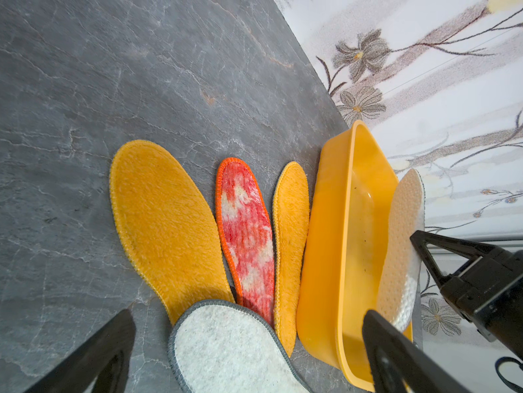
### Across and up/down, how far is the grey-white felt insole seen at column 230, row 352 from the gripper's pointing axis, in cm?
left by 1.7; down by 11.1

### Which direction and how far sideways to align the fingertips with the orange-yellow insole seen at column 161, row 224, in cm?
left by 7.4

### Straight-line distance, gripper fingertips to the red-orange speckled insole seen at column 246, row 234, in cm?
14.9

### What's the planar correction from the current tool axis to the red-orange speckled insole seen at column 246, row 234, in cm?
left by 0.5; down by 5.7

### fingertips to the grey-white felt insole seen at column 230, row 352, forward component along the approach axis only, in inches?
2.0

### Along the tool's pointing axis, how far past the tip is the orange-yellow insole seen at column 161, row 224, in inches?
3.6

